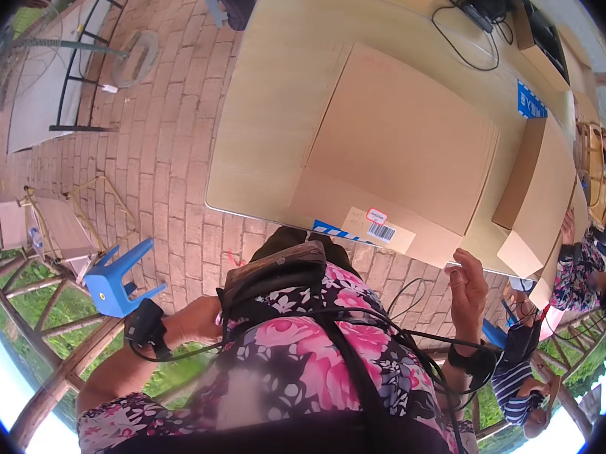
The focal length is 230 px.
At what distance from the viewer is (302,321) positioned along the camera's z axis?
0.24 metres

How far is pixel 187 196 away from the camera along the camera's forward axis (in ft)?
4.10

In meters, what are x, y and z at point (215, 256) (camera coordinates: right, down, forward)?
(-0.528, 0.179, 1.333)

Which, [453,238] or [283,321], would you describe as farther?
[453,238]

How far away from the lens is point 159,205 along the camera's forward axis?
4.201 ft

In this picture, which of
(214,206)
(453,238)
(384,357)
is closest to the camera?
(384,357)

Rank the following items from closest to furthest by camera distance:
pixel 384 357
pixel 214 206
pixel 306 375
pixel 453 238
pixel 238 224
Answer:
pixel 306 375
pixel 384 357
pixel 453 238
pixel 214 206
pixel 238 224

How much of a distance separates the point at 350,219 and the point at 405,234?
11.1 cm

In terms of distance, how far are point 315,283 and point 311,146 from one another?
0.22 m

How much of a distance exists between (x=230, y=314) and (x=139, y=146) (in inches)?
55.38

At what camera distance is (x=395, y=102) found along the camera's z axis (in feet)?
1.09

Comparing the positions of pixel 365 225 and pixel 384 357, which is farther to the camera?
pixel 365 225

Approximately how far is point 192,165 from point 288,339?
49.46 inches

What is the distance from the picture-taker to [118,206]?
1298 mm

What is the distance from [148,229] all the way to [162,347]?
4.480ft

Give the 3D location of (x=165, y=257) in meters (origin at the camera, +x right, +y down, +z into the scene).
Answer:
(-0.927, 0.208, 1.381)

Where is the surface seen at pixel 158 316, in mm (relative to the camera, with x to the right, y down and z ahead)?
(-200, 124, 263)

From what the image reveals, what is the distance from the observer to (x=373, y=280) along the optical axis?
53.62 inches

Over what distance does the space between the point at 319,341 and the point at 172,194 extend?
1.36 meters

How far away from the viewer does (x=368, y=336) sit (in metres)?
0.24

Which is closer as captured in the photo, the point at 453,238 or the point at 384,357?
the point at 384,357

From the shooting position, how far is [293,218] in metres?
0.46

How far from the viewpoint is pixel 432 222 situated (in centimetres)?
40.0
